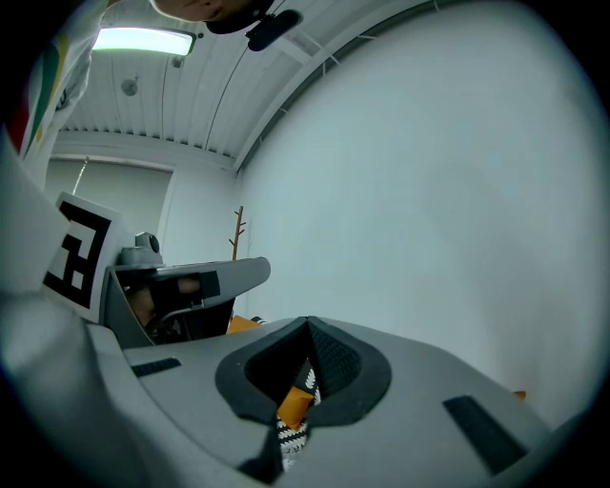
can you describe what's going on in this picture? it's a wide fisheye view from a gripper in a plain, pale-walled room, with the grey gripper filling the lower part of the frame. there's a square black and white marker on the left and part of a person leaning in at the top left. something orange and some black and white patterned material show through the gap in the gripper.
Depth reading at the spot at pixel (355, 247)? 57.7 centimeters
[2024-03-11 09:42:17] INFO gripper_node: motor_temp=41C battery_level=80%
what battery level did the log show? the log showed a battery level of 80%.
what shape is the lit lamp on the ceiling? it's a long, narrow rectangle.
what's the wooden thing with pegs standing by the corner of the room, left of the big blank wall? a coat stand
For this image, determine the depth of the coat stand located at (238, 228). 145.6 centimeters
